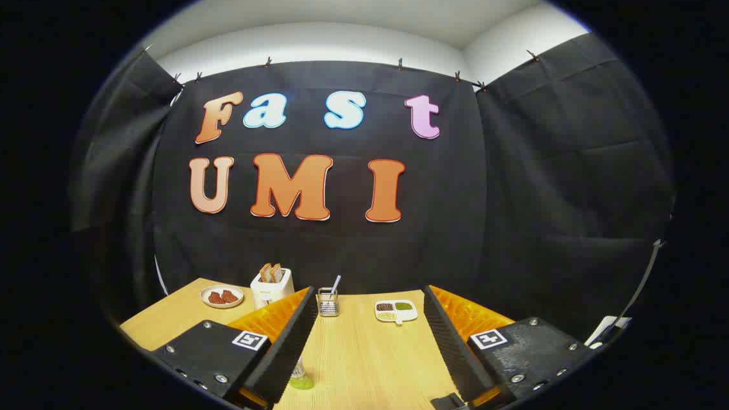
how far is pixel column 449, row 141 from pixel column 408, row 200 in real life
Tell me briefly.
Roughly 40.7 cm in a straight line.

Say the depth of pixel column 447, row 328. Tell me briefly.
Somewhere near 8.5 cm.

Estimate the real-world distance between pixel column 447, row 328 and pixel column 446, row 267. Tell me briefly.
Best guess: 91.5 cm.

